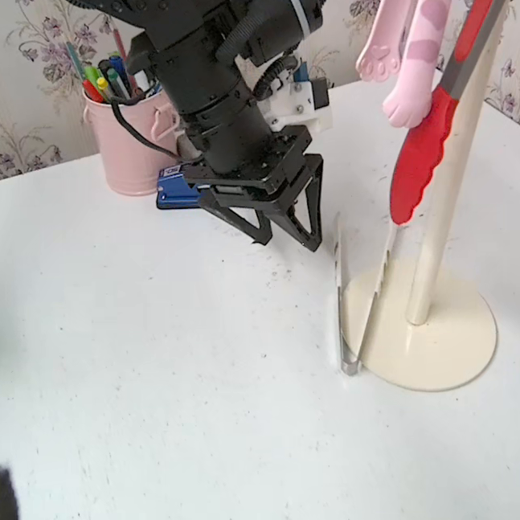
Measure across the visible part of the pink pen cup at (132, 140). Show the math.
Actual span ~ 10.5 cm
Edges: (129, 104), (138, 195)
Span in the image = sqrt((138 - 129)**2 + (195 - 104)**2) = 91 px
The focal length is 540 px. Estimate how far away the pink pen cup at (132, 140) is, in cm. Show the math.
Depth = focal length * actual span / span in the image = 540 * 10.5 / 91 = 62.3 cm
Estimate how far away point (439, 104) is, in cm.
30.7
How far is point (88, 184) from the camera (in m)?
0.66
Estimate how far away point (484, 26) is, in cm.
28.1
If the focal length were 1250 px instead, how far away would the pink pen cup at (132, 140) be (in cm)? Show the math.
Depth = focal length * actual span / span in the image = 1250 * 10.5 / 91 = 144.2 cm
